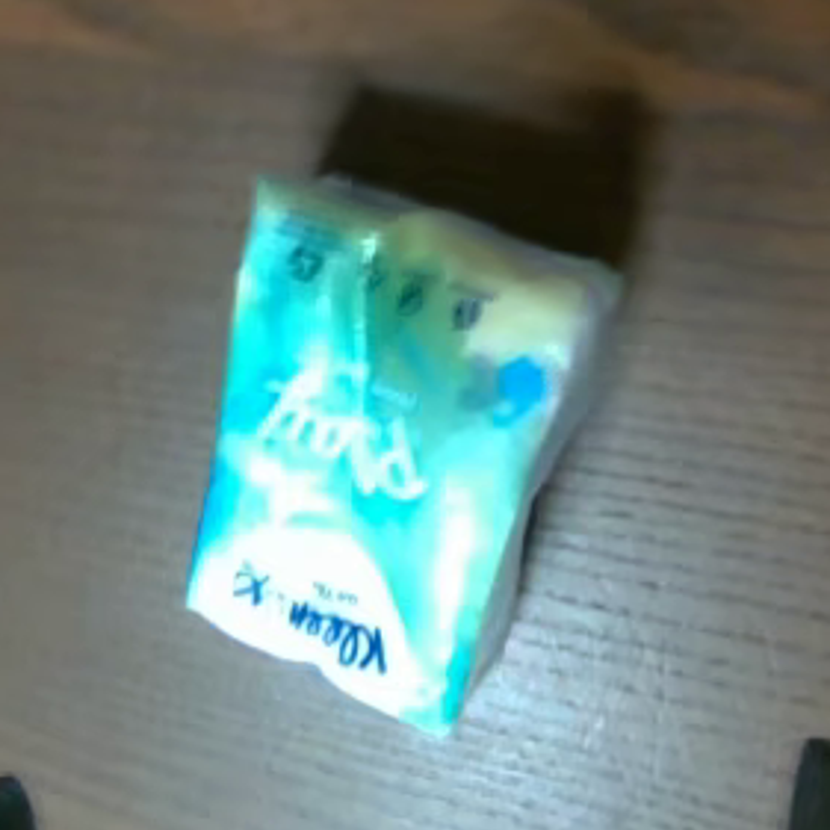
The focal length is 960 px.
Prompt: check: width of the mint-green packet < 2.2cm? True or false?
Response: False

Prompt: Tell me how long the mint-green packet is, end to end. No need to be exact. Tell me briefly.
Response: The maximum extent of the mint-green packet is roughly 7cm.

